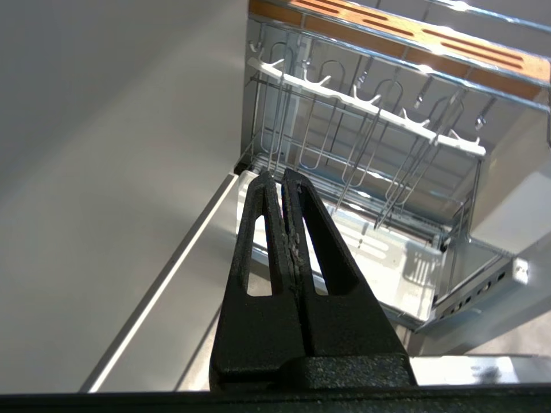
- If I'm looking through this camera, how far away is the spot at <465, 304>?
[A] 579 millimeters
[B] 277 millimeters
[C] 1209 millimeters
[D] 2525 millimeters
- [A]
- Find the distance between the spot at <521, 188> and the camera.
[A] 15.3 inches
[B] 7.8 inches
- [A]
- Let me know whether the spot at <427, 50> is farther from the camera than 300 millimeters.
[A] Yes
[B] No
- [A]
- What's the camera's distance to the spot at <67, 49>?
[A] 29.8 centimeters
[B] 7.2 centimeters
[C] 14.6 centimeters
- [C]
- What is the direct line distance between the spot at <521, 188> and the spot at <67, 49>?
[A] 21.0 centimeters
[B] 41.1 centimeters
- [B]
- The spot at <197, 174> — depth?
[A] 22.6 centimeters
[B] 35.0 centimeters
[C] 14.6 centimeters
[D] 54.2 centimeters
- [B]
